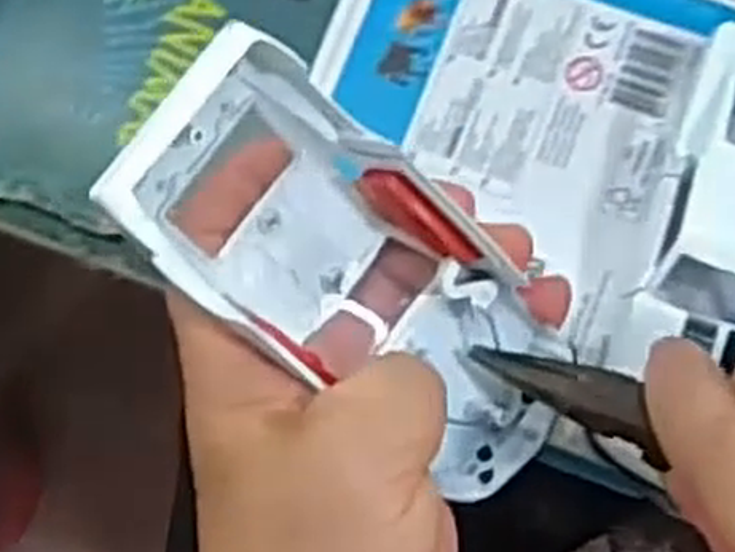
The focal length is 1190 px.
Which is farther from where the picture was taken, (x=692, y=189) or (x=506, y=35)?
(x=506, y=35)

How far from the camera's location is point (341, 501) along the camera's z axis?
25.4 centimetres

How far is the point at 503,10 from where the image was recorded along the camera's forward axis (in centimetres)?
37.6

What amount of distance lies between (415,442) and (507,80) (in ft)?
0.496

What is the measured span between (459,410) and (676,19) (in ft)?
0.490

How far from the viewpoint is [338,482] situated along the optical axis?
0.255 metres

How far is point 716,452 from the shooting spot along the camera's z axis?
0.253 m

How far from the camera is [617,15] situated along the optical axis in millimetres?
373

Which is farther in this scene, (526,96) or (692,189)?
(526,96)

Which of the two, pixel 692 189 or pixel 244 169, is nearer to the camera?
pixel 244 169

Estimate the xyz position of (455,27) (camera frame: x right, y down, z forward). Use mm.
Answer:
(27, -78, 376)

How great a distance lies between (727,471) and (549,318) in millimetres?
70

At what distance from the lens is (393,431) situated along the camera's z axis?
0.850ft

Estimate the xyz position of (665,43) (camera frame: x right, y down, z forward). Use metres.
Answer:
(0.090, -0.071, 0.373)

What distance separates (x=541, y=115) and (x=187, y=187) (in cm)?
14.3

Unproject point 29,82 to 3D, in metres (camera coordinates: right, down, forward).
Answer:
(-0.109, -0.062, 0.372)

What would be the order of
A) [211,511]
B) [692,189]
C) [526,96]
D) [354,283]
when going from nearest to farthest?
[211,511], [354,283], [692,189], [526,96]

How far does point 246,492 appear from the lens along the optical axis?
261 millimetres

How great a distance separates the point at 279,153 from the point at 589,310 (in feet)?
0.399

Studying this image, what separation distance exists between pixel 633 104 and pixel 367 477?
17.1 centimetres

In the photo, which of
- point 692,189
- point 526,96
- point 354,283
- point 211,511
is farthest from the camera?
point 526,96

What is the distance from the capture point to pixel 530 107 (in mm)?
371

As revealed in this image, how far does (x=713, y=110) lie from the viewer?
1.128ft
